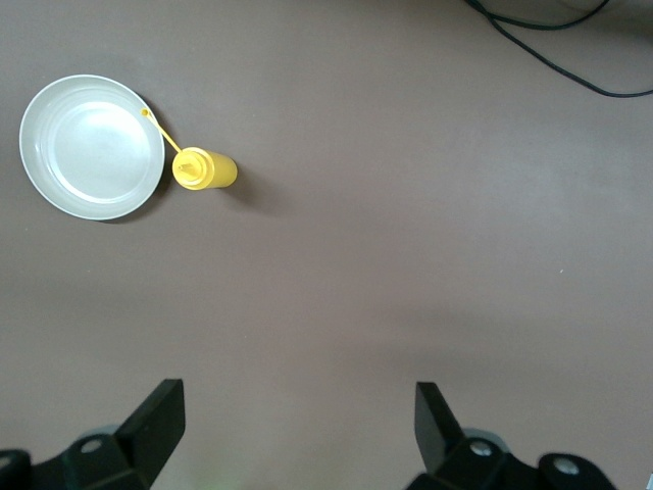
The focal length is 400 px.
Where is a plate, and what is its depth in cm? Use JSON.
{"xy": [92, 153], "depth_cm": 56.7}
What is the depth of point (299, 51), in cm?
56.1
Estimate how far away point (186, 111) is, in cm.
56.8
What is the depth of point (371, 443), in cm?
65.5
